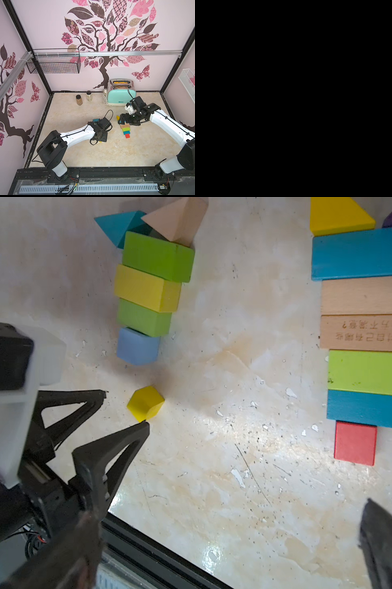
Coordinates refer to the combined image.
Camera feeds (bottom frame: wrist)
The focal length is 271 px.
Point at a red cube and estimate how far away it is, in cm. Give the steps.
Location: (355, 442)
Edges: (352, 462), (357, 424)
Size in the image = sqrt((357 - 352)^2 + (462 - 424)^2) = 38 px
Actual size ≈ 3.0 cm
Depth = focal length * actual size / size in the image = 271 * 3.0 / 38 = 21.4 cm
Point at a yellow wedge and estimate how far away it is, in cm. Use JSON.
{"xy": [335, 205], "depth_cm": 18.2}
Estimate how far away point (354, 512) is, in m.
0.241
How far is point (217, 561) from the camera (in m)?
0.318
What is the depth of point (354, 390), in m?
0.210
